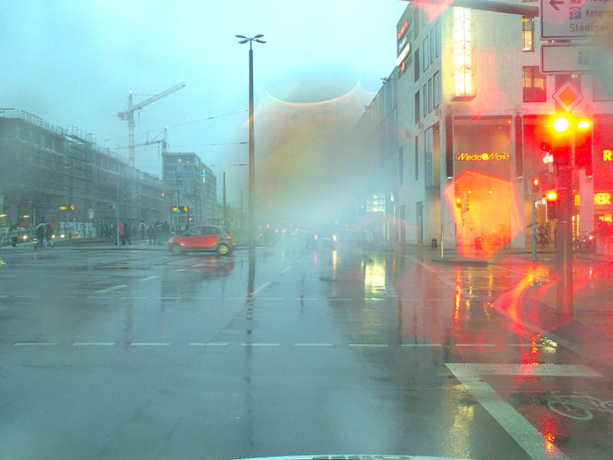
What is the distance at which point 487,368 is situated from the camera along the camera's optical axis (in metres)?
6.63

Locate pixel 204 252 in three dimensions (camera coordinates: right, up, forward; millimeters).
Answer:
(-5467, -1128, 33329)

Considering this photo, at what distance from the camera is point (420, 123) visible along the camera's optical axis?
167ft

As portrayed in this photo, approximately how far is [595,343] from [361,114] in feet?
162

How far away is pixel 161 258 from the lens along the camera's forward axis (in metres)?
39.1

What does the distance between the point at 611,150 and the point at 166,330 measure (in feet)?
155

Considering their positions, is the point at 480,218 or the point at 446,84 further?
the point at 480,218

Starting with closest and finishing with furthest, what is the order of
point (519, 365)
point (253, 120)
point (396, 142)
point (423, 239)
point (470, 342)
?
1. point (519, 365)
2. point (470, 342)
3. point (253, 120)
4. point (423, 239)
5. point (396, 142)

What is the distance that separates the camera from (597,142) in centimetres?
4797

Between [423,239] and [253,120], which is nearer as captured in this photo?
[253,120]

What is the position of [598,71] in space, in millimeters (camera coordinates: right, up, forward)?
(4964, 2568, 10322)

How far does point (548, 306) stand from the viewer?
446 inches

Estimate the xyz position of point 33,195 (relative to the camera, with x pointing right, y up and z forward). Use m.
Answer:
(-26.34, 3.22, 60.79)

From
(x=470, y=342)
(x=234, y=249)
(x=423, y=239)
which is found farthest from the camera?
(x=423, y=239)

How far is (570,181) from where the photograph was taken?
47835 millimetres

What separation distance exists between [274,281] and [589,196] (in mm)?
35537

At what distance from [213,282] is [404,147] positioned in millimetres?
31928

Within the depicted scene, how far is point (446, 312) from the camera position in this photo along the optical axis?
44968mm

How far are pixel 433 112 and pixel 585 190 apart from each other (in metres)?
12.5

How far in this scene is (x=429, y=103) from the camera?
49467 mm

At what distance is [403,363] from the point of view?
5521cm

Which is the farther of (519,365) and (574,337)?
(574,337)

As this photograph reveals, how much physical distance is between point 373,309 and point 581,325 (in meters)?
47.4
